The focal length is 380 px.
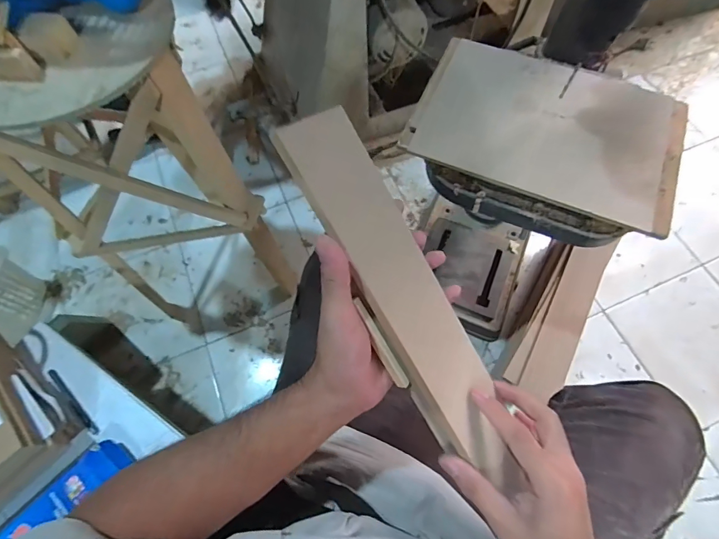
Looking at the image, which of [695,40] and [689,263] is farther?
[695,40]

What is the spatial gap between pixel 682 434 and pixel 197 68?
153.1cm

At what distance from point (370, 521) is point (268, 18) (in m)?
1.230

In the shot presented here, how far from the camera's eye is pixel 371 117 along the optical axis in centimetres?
100.4

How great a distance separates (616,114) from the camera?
1.576ft

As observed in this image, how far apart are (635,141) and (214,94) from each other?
1.183 m

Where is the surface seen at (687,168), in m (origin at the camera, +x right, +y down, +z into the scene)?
(0.933, -0.287, 1.092)

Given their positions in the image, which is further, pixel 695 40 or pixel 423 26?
pixel 695 40

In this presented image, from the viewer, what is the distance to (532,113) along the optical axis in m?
0.482

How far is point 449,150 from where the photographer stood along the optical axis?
0.463m

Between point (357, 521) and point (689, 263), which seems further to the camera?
point (689, 263)

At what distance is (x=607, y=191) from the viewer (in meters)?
0.441

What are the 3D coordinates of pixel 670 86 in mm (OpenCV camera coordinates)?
(974, -575, 1205)

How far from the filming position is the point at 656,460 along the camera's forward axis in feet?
1.416

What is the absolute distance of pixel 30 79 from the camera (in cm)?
37.9

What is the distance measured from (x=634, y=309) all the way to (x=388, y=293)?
3.054 ft

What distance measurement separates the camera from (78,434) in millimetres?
515

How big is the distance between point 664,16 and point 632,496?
1.572 m

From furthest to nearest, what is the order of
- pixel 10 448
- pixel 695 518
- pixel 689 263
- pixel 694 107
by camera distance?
pixel 694 107 > pixel 689 263 > pixel 695 518 > pixel 10 448

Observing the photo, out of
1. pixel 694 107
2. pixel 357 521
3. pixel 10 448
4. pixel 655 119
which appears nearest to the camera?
pixel 357 521

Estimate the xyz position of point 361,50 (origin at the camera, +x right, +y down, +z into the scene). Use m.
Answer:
(0.004, -0.474, 0.833)

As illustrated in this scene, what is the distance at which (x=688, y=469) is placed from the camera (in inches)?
17.49

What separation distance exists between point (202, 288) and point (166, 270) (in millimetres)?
109
